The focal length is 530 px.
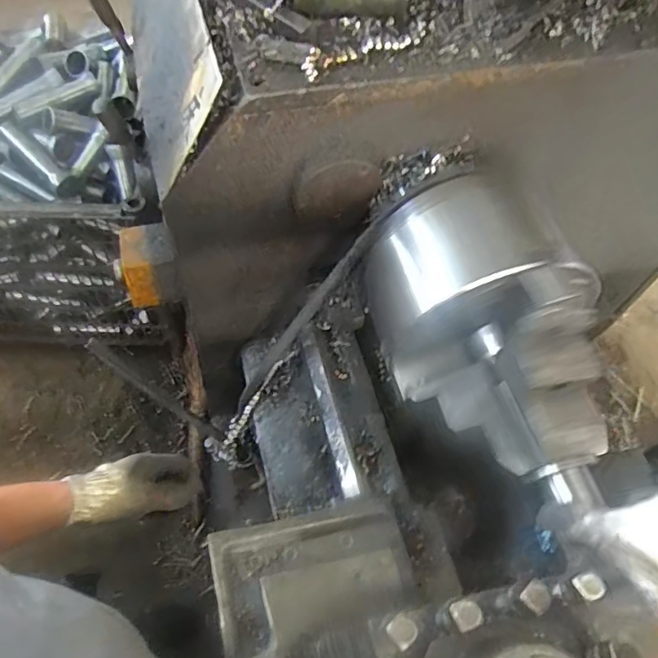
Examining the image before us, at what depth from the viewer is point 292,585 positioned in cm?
51.3

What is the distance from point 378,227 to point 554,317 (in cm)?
19.3

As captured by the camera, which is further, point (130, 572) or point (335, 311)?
point (130, 572)

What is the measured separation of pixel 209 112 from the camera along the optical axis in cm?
48.2

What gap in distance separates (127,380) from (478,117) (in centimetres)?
123.5

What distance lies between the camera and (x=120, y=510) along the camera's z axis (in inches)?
20.40

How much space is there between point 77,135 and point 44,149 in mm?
76

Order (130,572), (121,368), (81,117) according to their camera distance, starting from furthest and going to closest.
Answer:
(121,368)
(130,572)
(81,117)

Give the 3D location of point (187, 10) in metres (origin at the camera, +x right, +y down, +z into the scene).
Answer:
(-0.139, -0.310, 0.533)

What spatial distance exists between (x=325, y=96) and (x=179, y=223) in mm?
200

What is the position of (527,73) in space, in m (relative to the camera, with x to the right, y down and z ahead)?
(0.184, -0.237, 0.536)

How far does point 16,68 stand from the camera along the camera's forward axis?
3.785 ft

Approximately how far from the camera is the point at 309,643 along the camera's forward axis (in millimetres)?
478

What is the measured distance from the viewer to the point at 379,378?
2.503 feet

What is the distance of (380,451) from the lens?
63.6 centimetres

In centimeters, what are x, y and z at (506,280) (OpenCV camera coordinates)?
(15.1, -4.0, 47.6)

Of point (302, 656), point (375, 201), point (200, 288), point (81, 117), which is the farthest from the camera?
point (81, 117)

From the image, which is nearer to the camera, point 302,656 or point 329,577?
point 302,656

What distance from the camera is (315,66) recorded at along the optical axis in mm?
485

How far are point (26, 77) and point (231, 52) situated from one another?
2.931 feet

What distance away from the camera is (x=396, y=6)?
527 mm

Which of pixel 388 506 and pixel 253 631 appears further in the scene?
pixel 388 506

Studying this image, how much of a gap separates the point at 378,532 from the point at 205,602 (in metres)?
0.91
